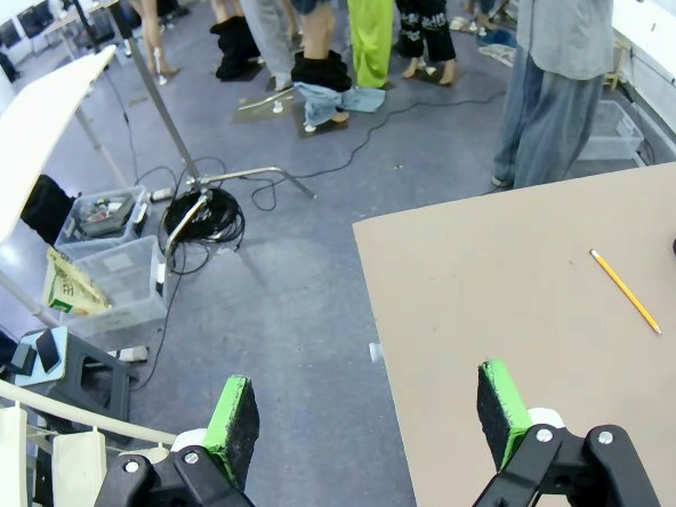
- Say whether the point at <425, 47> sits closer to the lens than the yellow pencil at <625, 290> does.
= No.
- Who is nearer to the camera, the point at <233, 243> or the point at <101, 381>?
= point at <101, 381>
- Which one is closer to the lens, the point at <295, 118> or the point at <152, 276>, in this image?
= point at <152, 276>
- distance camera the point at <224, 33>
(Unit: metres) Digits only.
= 2.63
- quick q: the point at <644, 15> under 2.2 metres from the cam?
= Yes.
